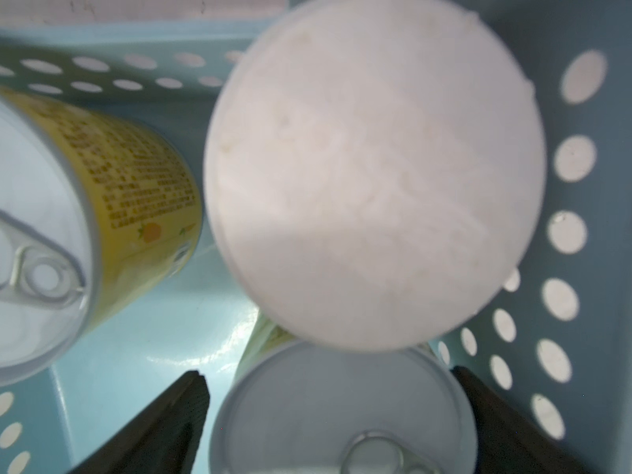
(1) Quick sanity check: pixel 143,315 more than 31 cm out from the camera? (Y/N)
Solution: N
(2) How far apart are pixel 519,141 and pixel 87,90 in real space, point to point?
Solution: 13.2 cm
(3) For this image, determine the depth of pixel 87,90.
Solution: 9.6 cm
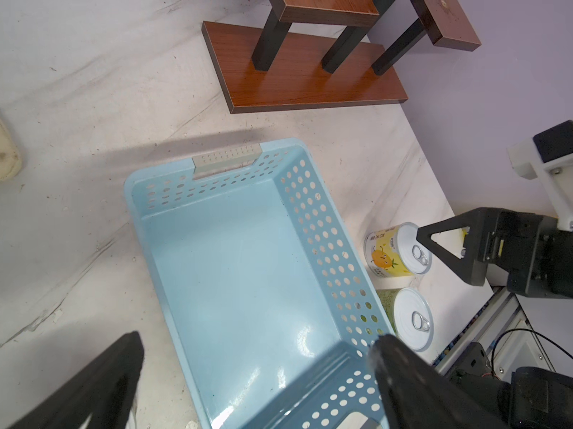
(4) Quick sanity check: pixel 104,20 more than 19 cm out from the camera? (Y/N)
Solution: Y
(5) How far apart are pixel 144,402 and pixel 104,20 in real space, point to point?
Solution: 44.1 cm
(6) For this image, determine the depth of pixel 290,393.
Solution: 29.0 cm
